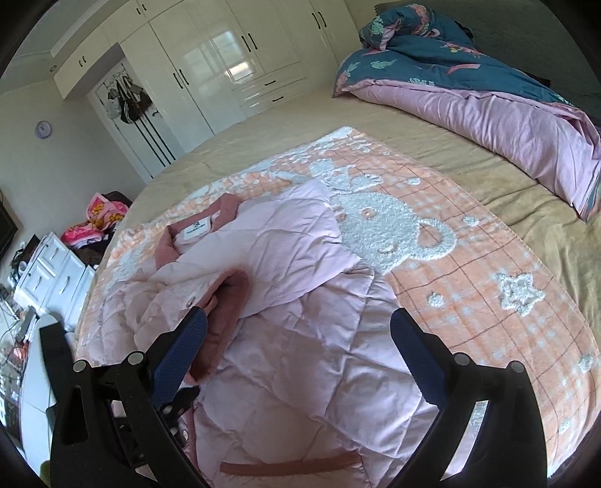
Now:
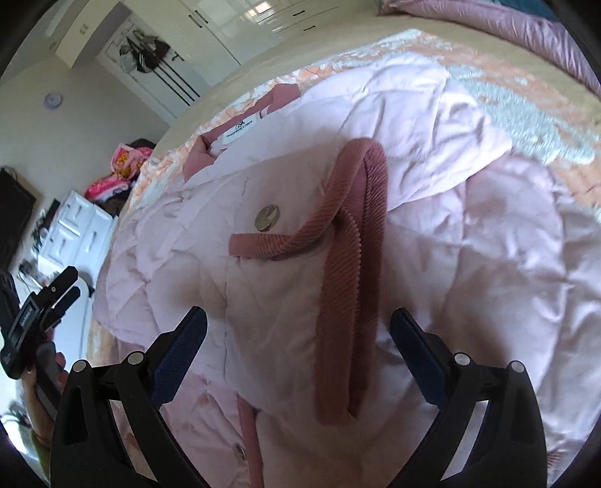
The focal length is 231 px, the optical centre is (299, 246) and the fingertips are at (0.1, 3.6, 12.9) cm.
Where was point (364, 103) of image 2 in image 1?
[260, 240]
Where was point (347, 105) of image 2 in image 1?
[252, 239]
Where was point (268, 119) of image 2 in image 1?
[210, 238]
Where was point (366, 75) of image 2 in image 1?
[271, 211]
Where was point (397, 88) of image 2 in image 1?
[282, 228]
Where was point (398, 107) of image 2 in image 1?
[274, 247]
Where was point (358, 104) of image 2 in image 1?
[257, 240]
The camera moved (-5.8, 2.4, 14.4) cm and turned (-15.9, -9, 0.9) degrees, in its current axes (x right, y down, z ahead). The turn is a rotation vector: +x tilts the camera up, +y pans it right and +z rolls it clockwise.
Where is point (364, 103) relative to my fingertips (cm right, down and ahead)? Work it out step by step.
In image 1: (260, 240)
Lens distortion: too large to triangulate
Depth ≈ 15.6 cm
Right of the camera ≈ 5.3 cm
Down from the camera ≈ -11.6 cm
From the fingertips = (right, down, depth) - fingertips = (5.3, -11.6, 15.6) - (0.1, 3.6, 12.9) = (5.2, -15.2, 2.7) cm
Between the fingers? no
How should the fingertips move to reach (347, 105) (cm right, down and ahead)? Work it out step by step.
In image 1: (252, 239)
Lens distortion: too large to triangulate
Depth ≈ 16.6 cm
Right of the camera ≈ 4.1 cm
Down from the camera ≈ -12.0 cm
From the fingertips = (right, down, depth) - fingertips = (4.1, -12.0, 16.6) - (0.1, 3.6, 12.9) = (4.0, -15.6, 3.7) cm
Between the fingers? no
